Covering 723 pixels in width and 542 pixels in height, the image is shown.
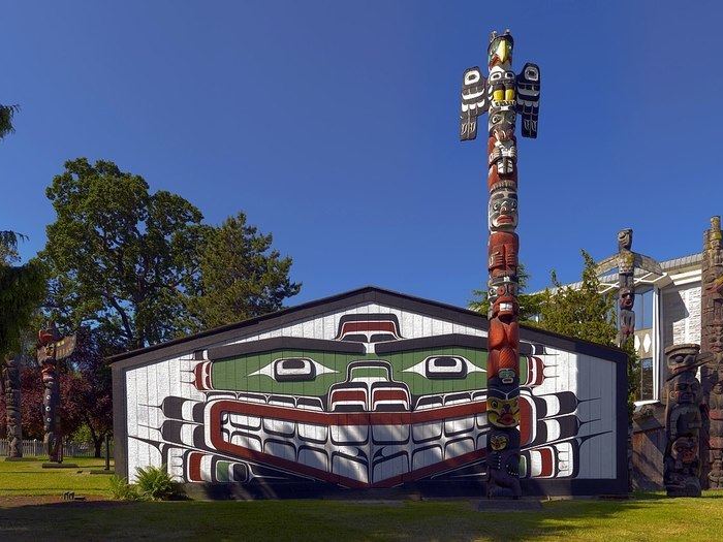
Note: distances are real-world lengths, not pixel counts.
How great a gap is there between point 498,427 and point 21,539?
33.0 feet

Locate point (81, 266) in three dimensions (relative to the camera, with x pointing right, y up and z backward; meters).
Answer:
(-20.77, 0.30, -40.77)

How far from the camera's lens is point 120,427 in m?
15.7

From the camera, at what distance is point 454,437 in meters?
15.9

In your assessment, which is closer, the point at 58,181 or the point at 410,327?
the point at 410,327

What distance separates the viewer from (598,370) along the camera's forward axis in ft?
53.9

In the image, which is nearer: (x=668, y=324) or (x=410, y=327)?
(x=410, y=327)

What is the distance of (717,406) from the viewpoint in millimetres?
18865

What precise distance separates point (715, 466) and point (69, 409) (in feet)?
101

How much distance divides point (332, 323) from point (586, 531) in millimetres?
8713

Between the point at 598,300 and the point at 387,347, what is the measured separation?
45.8ft

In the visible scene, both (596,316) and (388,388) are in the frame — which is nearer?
(388,388)

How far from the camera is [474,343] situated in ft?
53.6

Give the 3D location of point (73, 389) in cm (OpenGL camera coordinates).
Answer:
(-1596, -660, -3054)

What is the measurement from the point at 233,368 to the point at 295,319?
2.28 metres

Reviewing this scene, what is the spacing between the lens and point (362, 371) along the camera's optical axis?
1606cm

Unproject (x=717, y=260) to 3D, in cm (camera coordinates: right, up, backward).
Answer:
(1428, 41, -2163)

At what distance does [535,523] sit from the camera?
10761 mm

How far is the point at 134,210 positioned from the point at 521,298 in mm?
29263

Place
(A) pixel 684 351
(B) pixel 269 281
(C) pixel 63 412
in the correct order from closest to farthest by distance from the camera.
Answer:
(A) pixel 684 351 → (C) pixel 63 412 → (B) pixel 269 281

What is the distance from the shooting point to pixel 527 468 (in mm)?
16088

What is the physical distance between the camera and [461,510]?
496 inches

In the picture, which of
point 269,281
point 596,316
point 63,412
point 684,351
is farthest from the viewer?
point 269,281
